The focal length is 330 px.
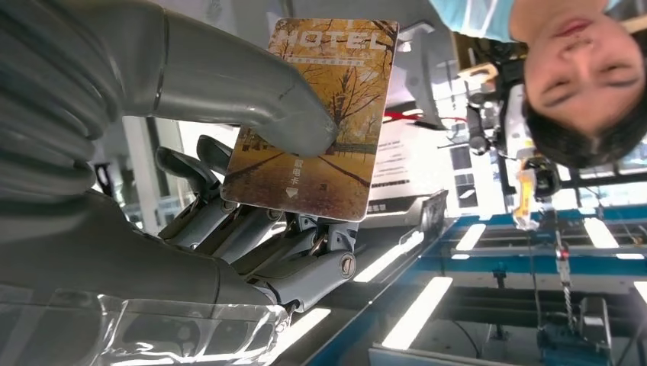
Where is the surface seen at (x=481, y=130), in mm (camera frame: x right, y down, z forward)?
(904, -326, 1864)

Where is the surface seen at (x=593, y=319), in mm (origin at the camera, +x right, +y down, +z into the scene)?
(1259, 618, 1511)

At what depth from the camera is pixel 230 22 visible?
126.4 cm

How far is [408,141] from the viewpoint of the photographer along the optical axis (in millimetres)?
6238

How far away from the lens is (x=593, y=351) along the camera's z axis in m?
1.611

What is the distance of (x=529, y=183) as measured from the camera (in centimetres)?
159.8

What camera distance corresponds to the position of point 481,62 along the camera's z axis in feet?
6.949

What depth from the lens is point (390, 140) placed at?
20.883 feet

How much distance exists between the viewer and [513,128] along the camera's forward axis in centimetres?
169.4

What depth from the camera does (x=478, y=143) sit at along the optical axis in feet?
6.079

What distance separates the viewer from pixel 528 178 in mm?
1600
